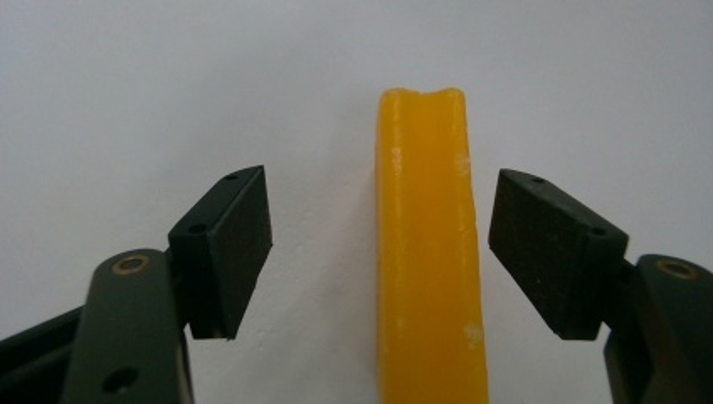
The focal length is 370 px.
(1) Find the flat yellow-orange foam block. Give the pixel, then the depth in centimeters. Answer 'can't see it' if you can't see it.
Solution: [429, 253], 11 cm
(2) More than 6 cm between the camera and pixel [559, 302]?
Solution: Yes
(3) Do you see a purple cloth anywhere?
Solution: No
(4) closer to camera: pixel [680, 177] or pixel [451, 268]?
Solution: Pixel [451, 268]
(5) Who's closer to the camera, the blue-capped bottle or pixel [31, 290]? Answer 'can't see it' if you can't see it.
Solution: can't see it
